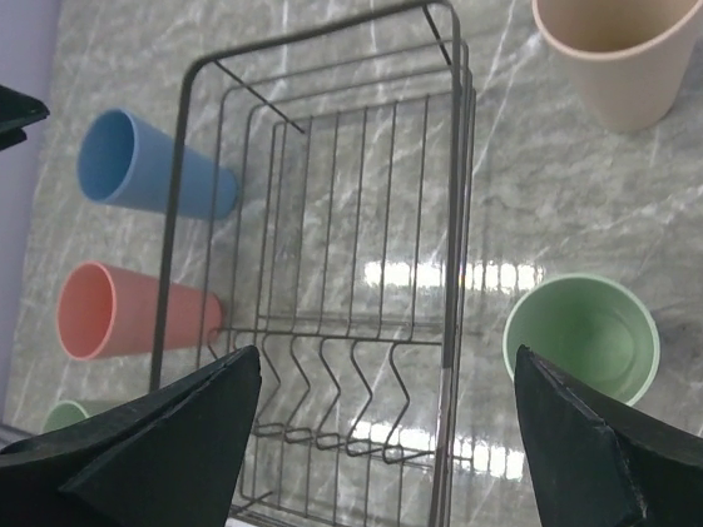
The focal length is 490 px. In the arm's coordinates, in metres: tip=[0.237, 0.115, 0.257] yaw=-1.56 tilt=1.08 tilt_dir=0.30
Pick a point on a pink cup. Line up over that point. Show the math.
Pink cup: at (114, 307)
Where the gripper would land: (557, 361)
Error right in the image ≈ -0.327 m
Error up in the image ≈ 0.043 m
Image right, in the arm's axes = (cos(yaw), sin(yaw)) = (cos(-1.56), sin(-1.56)) = (0.011, -1.000)
Image up, in the arm's axes = (-sin(yaw), cos(yaw)) = (1.000, 0.011)
Move = error right · image right + error up · image up = -0.327 · (0.011, -1.000) + 0.043 · (1.000, 0.011) = (0.039, 0.327) m
New position = tip + move = (0.237, 0.115) + (0.039, 0.327) = (0.276, 0.442) m
Length of the move = √(0.039² + 0.327²) = 0.329 m
Lined up before moving (within 0.02 m)? 0.329 ≥ 0.02, so no
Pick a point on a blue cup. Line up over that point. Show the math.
Blue cup: at (118, 138)
Where the gripper would land: (557, 361)
Error right in the image ≈ -0.372 m
Error up in the image ≈ 0.208 m
Image right, in the arm's axes = (cos(yaw), sin(yaw)) = (cos(-1.56), sin(-1.56)) = (0.011, -1.000)
Image up, in the arm's axes = (-sin(yaw), cos(yaw)) = (1.000, 0.011)
Move = error right · image right + error up · image up = -0.372 · (0.011, -1.000) + 0.208 · (1.000, 0.011) = (0.204, 0.374) m
New position = tip + move = (0.237, 0.115) + (0.204, 0.374) = (0.441, 0.489) m
Length of the move = √(0.204² + 0.374²) = 0.426 m
Lined up before moving (within 0.02 m)? 0.426 ≥ 0.02, so no
